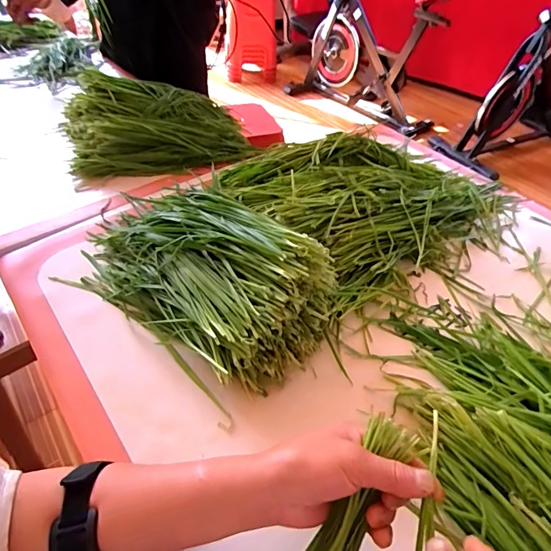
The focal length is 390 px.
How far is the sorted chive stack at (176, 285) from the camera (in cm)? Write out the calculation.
Opposite edges: (124, 212), (310, 356)
True size ≈ 28.6 cm
Size in pixels = √((310 - 124)² + (356 - 212)²) = 235 px
Distance = focal length · true size / size in pixels = 390 · 28.6 / 235 = 47.5 cm
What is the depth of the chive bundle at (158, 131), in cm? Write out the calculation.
Opposite edges: (70, 164), (256, 150)
True size ≈ 34.6 cm
Size in pixels = √((256 - 70)² + (164 - 150)²) = 187 px
Distance = focal length · true size / size in pixels = 390 · 34.6 / 187 = 72.2 cm
